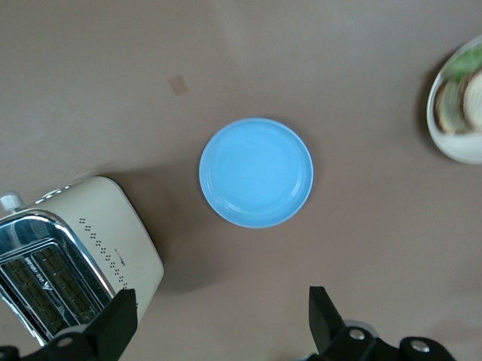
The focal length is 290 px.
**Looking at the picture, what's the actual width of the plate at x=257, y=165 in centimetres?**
20.0 cm

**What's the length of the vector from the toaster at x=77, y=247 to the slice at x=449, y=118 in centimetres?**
59.9 cm

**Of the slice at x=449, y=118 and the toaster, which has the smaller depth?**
The toaster

